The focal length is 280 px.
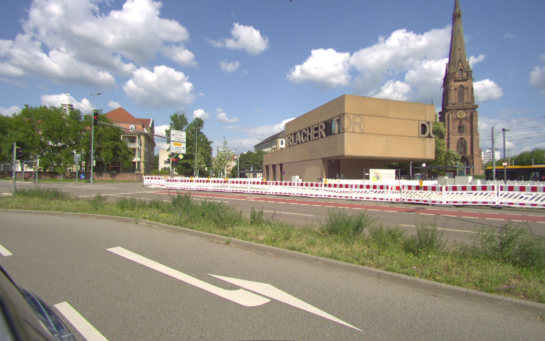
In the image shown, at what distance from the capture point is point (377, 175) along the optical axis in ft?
77.7

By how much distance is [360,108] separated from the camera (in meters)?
22.4

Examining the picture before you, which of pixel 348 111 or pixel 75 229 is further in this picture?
pixel 348 111

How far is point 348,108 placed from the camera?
22.1 m

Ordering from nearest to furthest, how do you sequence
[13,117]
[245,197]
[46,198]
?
1. [46,198]
2. [245,197]
3. [13,117]

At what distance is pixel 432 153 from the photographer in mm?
24566

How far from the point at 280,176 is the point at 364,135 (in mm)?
15359

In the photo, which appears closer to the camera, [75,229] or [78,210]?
[75,229]

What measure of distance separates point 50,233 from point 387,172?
75.5 ft

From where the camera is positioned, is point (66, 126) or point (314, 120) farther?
point (66, 126)

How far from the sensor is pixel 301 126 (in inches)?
1168

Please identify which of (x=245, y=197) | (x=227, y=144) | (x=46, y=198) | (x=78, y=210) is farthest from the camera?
(x=227, y=144)

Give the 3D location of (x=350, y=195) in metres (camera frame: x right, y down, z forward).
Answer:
(6.22, 1.89, 21.36)

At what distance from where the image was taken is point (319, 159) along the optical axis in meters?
25.7

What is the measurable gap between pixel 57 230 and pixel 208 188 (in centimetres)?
2346

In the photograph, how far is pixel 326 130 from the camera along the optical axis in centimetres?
2627

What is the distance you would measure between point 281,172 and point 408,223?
27.2 meters

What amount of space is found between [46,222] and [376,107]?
72.5 feet

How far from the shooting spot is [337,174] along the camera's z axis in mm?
25794

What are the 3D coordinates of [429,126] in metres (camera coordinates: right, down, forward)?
(13.94, -3.64, 24.56)

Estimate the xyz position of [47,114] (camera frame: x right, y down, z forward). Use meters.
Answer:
(-55.75, -13.59, 71.65)

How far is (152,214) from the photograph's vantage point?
333 inches

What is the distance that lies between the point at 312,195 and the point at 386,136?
8.69 metres
